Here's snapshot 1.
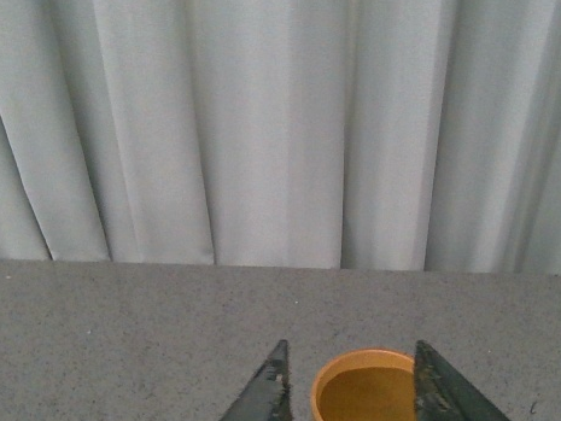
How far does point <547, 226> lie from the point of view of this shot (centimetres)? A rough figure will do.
about 64 centimetres
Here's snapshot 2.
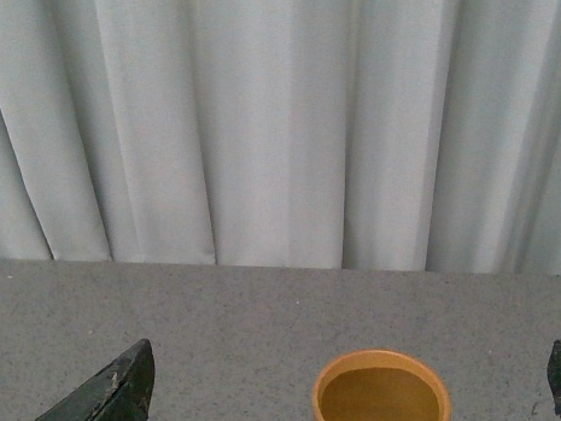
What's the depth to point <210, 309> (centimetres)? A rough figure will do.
about 56 centimetres
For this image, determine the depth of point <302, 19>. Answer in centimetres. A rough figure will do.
about 49 centimetres
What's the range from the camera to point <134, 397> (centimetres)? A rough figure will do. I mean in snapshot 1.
about 44 centimetres
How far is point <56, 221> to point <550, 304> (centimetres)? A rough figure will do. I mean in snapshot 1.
about 62 centimetres
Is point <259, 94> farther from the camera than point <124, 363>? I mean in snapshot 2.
yes
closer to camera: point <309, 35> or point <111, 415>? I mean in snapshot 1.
point <111, 415>
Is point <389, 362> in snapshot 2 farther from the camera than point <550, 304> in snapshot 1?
no
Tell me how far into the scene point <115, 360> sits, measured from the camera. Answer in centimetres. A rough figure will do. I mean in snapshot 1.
about 49 centimetres
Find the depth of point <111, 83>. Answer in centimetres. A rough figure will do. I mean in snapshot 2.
about 52 centimetres
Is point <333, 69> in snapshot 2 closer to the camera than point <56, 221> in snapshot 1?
yes
